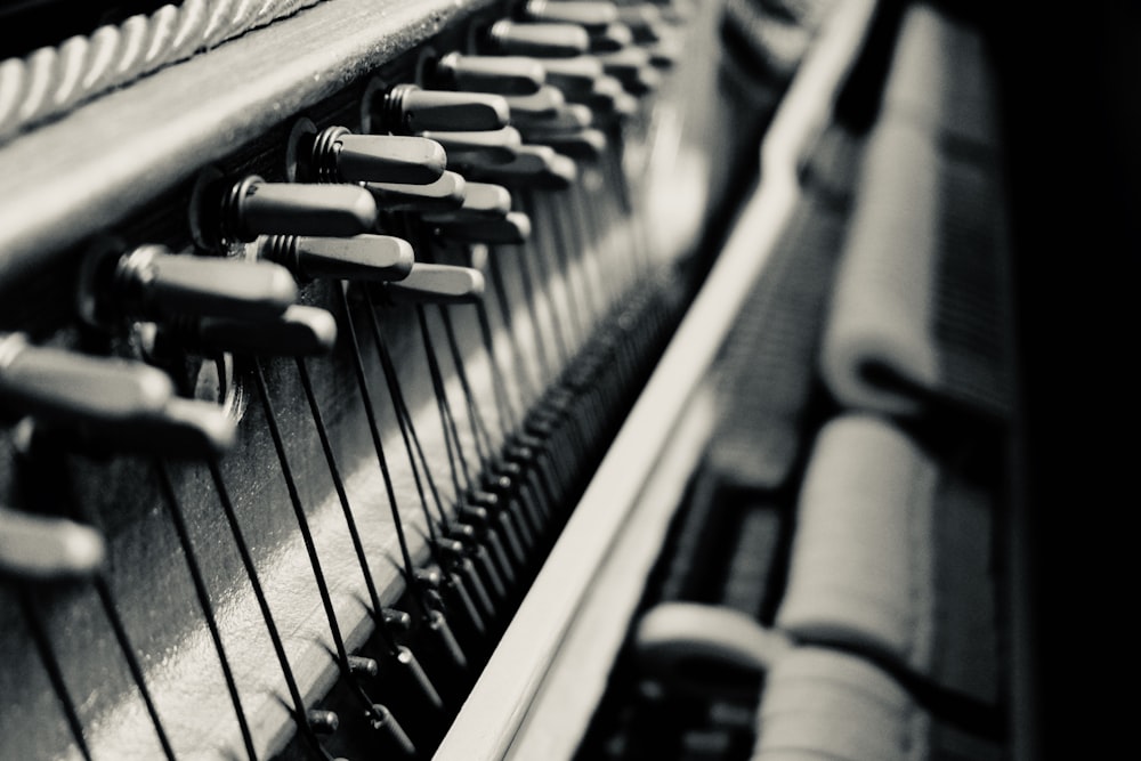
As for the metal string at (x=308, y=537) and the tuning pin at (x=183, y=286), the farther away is the metal string.
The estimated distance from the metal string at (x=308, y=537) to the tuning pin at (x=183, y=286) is 8.2 cm.
